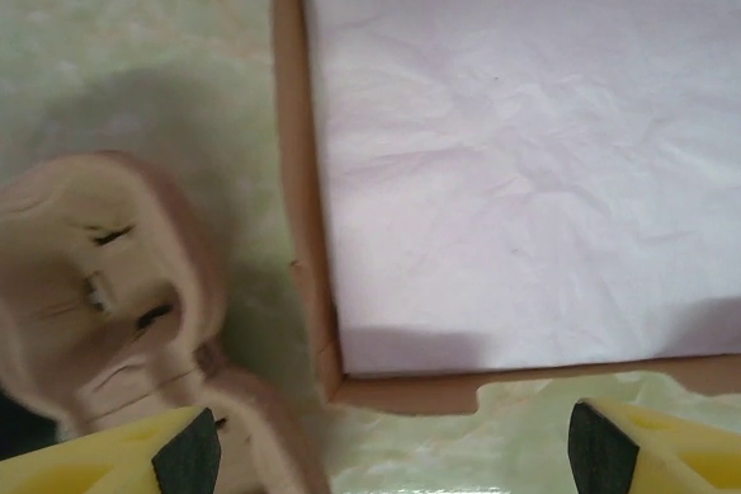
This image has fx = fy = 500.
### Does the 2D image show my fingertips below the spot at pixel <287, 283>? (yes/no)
yes

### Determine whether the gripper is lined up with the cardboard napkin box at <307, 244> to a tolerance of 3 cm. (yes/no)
no

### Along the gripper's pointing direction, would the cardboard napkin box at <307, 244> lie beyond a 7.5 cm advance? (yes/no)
yes

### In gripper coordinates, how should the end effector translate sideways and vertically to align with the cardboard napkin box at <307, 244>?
3.6 cm to the left, 2.4 cm down

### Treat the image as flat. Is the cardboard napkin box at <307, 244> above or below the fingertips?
above

